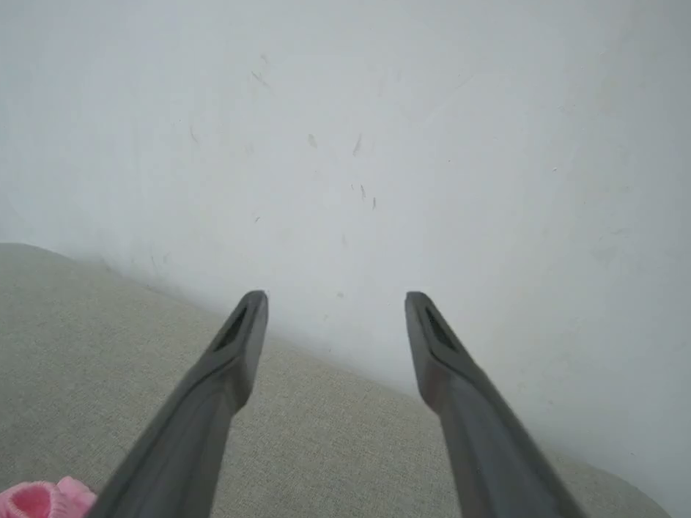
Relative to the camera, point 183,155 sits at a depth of twenty-one inches.
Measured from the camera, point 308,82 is sixteen inches away.
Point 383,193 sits seventeen inches from the camera.
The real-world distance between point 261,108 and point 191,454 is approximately eighteen inches.
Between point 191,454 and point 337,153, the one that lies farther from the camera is point 337,153.
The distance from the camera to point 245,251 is twenty-two inches.
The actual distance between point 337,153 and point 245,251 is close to nine inches.
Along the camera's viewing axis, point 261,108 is eighteen inches out.
